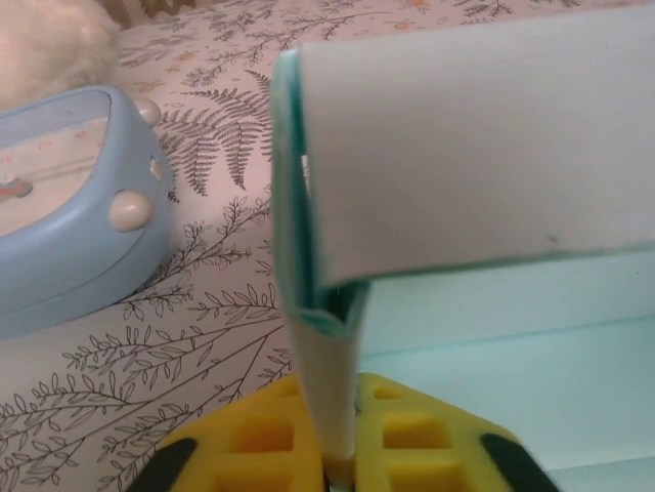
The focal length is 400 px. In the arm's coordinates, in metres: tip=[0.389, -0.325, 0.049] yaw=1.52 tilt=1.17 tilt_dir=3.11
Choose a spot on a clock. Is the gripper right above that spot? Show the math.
Clock: pixel (59, 255)
Going straight down, the gripper lands at: (344, 431)
Error right in the picture ≈ -0.080 m
Error up in the picture ≈ 0.038 m
Picture right, in the arm's axes = (cos(yaw), sin(yaw)) = (cos(1.52), sin(1.52)) = (0.051, 0.999)
Picture up, in the arm's axes = (-sin(yaw), cos(yaw)) = (-0.999, 0.051)
Move = error right × picture right + error up × picture up = -0.080 × (0.051, 0.999) + 0.038 × (-0.999, 0.051) = (-0.042, -0.078) m
Goal = tip + move = (0.389, -0.325) + (-0.042, -0.078) = (0.347, -0.403) m
Length of the move = √((-0.042)² + (-0.078)²) = 0.089 m
Lined up (within 0.02 m)? 0.089 ≥ 0.02, so no
